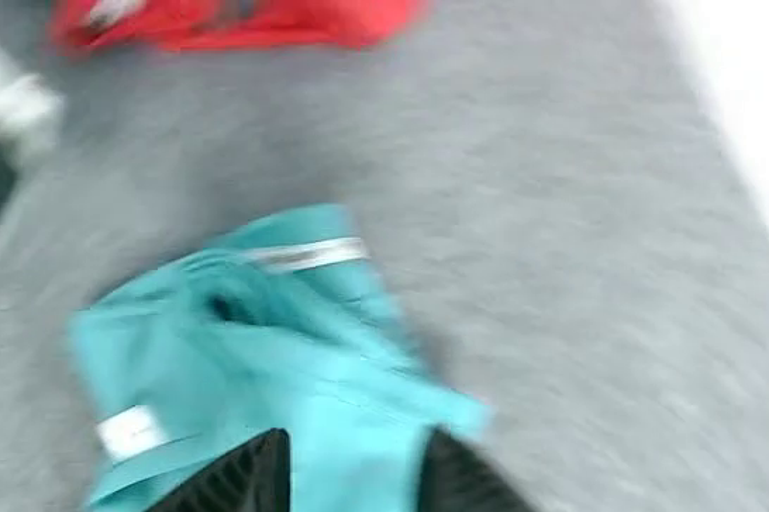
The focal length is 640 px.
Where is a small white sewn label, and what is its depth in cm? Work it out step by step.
Position in the image: (128, 429)
Edges: (121, 412), (140, 451)
Size in pixels = √((140 - 121)² + (451 - 412)²) = 43 px
True size ≈ 1.8 cm
Distance = focal length × true size / size in pixels = 640 × 1.8 / 43 = 26.8 cm
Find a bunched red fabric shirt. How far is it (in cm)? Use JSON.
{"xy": [233, 21], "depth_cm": 32.6}
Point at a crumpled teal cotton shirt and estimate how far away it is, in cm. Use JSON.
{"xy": [262, 322], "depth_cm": 26.5}
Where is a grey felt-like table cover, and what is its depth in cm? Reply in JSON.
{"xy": [588, 280], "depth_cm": 35.9}
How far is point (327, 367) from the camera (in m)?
0.256
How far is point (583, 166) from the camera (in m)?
0.391
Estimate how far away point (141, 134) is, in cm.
32.4
